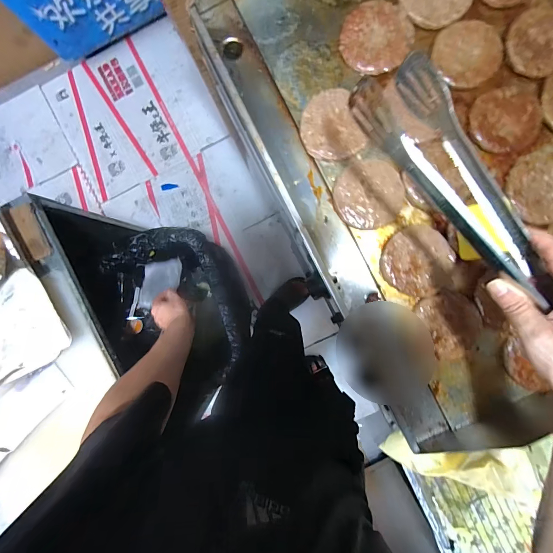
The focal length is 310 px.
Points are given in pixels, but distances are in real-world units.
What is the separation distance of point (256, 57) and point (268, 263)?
2.949 ft

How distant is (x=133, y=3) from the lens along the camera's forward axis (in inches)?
41.72

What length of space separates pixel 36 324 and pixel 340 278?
498mm

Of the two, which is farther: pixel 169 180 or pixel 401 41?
pixel 169 180

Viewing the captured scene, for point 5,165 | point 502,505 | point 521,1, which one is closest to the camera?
point 521,1

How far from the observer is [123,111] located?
4.182 ft

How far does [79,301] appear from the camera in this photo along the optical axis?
0.578 m

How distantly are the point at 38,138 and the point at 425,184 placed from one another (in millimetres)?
1580

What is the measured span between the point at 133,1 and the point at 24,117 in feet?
2.118

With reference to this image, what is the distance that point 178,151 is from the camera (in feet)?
4.236

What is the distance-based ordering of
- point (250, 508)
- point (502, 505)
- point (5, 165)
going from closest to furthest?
point (250, 508) → point (502, 505) → point (5, 165)

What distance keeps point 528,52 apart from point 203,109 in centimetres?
113.5

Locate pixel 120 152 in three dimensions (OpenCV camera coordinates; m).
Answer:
(-0.658, -0.524, 1.291)

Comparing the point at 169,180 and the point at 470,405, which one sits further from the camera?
the point at 169,180

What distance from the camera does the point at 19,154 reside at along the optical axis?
1.266m

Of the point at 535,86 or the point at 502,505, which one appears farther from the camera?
the point at 502,505

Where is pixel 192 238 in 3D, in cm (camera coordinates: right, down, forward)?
(-21.6, -9.9, 79.0)

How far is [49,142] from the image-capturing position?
1273 mm

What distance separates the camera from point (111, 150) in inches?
50.67

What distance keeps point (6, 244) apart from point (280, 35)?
538 millimetres

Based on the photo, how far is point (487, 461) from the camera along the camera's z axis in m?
0.527

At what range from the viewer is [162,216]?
1.320 metres

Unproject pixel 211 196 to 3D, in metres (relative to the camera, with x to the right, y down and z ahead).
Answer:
(-0.278, -0.344, 1.317)
